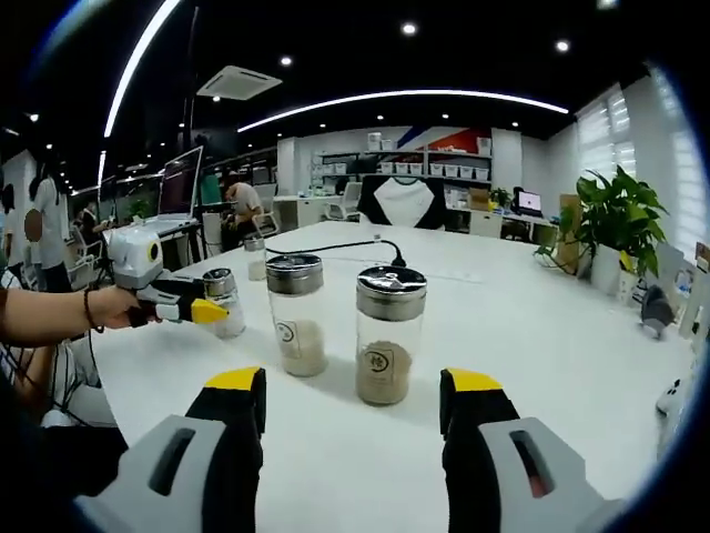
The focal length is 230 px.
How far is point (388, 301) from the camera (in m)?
0.155
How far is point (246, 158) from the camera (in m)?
5.621
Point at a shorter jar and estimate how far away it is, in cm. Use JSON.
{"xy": [255, 249], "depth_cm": 44.9}
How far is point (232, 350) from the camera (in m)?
0.258
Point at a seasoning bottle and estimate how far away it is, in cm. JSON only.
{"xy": [391, 291], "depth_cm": 15.5}
